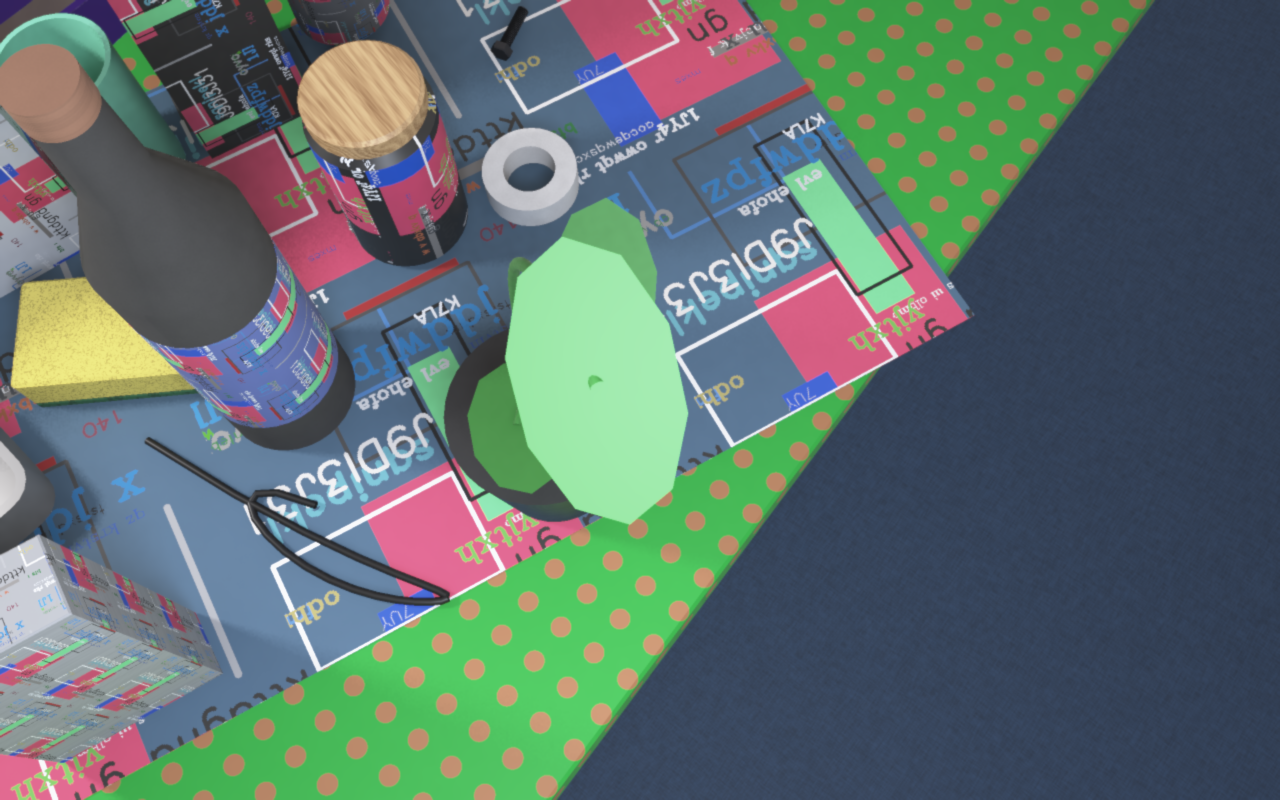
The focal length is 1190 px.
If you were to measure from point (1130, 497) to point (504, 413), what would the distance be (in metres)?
1.218

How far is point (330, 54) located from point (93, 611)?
0.302m

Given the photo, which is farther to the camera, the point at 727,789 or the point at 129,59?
the point at 727,789

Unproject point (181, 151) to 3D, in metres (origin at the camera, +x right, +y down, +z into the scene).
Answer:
(-0.289, -0.157, 0.750)

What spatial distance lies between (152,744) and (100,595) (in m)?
0.146

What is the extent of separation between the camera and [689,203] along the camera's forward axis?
29.01 inches

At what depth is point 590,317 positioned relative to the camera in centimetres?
29.7

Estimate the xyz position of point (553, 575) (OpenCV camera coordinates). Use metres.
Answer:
(-0.048, 0.097, 0.657)

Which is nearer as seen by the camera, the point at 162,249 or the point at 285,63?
the point at 162,249

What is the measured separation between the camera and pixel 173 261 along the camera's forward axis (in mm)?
495

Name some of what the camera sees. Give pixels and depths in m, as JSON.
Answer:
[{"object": "jar", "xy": [384, 151], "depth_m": 0.610}]

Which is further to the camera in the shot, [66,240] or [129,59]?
[129,59]

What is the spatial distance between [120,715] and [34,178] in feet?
0.980

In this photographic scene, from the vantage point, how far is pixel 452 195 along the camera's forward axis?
2.256 feet

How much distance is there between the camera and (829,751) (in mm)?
1431

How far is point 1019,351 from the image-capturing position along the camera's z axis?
160.8cm

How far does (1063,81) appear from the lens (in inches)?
30.05

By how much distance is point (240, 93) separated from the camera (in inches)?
28.31
